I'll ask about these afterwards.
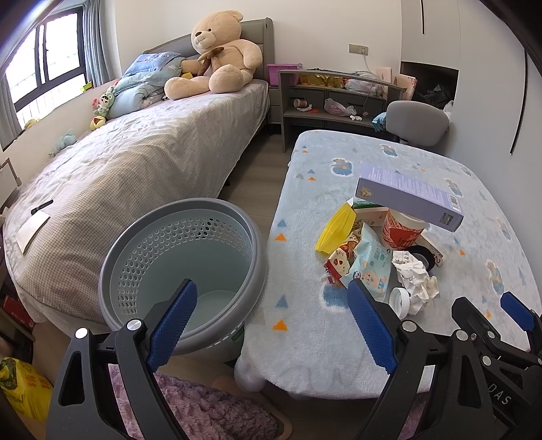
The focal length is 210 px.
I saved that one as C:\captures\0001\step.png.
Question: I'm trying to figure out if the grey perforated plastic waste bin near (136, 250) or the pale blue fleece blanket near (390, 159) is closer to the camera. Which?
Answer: the grey perforated plastic waste bin

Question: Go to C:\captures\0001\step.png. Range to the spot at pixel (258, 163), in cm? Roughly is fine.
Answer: 134 cm

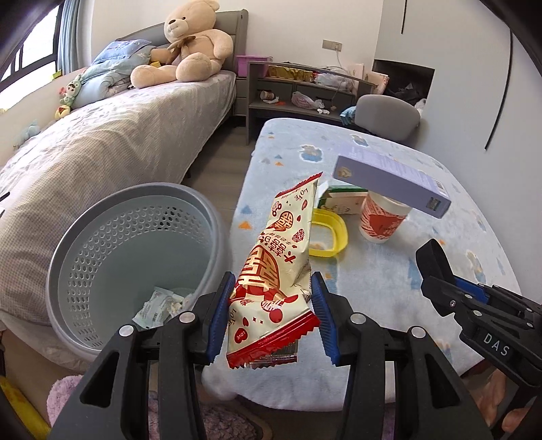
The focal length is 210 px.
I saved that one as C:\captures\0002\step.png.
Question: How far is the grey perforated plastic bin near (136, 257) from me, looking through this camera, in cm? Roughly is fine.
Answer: 33 cm

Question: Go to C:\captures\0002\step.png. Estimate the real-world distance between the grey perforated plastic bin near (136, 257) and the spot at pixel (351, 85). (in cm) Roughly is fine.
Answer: 176 cm

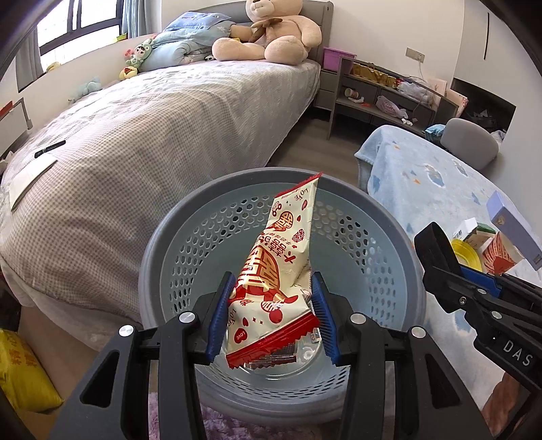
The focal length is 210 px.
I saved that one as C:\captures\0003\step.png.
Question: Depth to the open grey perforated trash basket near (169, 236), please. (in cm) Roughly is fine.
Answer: 19 cm

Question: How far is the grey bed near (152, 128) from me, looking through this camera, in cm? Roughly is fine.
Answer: 30 cm

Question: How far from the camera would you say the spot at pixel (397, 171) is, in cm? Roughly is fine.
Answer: 32 cm

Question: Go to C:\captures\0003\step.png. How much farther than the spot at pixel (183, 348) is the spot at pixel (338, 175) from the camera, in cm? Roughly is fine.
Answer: 98 cm

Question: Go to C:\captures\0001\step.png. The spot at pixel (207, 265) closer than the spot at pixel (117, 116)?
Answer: yep

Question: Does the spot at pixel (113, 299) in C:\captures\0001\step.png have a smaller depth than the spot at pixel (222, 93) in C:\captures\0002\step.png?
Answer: yep

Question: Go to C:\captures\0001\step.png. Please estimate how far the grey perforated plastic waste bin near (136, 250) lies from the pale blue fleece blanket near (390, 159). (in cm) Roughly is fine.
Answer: 65 cm

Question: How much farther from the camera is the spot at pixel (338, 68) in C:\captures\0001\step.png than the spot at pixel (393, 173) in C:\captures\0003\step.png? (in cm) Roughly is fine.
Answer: 103 cm

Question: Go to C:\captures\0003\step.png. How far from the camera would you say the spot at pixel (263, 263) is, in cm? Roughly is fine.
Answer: 11 cm

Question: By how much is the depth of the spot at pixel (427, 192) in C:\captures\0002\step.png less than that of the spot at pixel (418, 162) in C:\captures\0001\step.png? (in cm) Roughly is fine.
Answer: 31 cm

